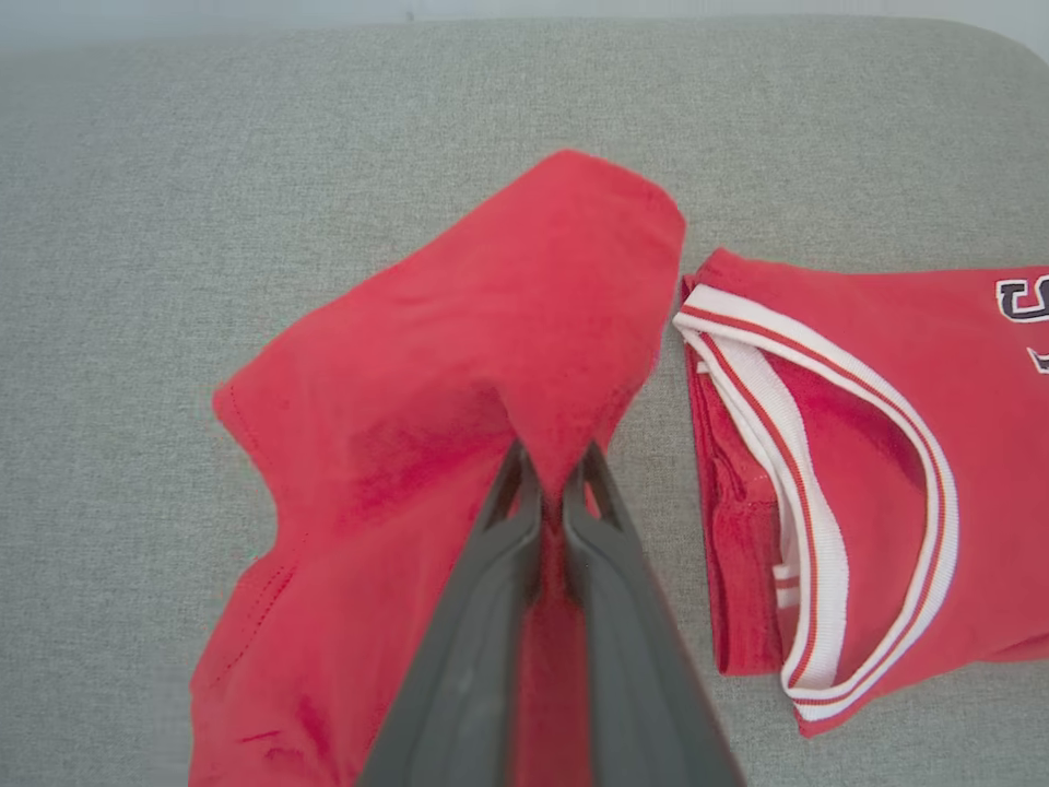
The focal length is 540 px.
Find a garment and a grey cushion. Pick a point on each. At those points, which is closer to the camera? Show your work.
Garment: at (953, 526), depth: about 19.2 cm
Grey cushion: at (142, 195), depth: about 26.4 cm
Comparison: 19.2 < 26.4
Closer to the camera: garment
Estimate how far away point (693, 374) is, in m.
0.229
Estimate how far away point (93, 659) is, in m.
0.202
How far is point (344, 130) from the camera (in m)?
0.279
